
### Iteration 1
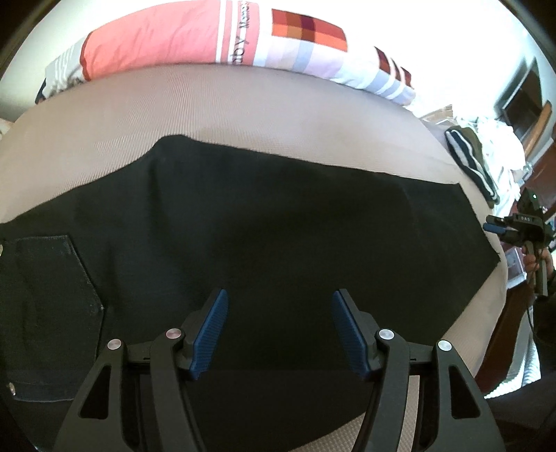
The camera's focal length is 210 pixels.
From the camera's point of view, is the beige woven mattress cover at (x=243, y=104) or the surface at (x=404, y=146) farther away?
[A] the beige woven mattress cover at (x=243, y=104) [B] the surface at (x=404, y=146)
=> B
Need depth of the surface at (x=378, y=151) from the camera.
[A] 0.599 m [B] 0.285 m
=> B
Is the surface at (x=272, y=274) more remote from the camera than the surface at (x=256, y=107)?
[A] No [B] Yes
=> A
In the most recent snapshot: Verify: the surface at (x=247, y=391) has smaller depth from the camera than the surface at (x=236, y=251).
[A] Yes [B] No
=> A
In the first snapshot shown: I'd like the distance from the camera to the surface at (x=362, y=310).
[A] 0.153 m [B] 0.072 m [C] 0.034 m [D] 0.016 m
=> A

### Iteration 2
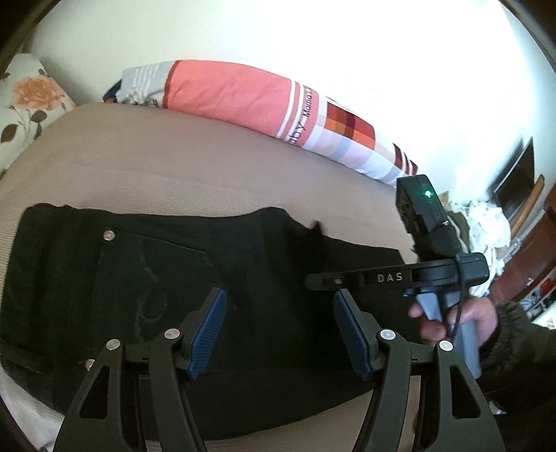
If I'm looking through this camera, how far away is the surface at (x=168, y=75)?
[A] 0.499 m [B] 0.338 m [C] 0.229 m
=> B

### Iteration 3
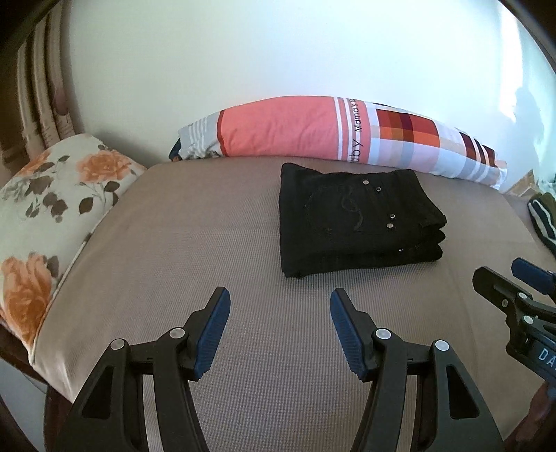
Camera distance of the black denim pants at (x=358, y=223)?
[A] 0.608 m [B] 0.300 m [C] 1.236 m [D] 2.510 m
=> B
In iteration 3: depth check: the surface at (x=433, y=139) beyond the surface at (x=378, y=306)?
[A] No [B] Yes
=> B
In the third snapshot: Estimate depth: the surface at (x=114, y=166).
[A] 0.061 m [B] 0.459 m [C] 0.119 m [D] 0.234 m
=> B
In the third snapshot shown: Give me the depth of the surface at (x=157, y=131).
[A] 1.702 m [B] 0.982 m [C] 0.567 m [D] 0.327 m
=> C
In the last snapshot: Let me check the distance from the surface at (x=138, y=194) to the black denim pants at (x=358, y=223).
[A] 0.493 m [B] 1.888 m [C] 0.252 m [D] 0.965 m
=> A
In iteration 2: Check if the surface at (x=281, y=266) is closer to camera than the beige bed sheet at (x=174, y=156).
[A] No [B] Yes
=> B
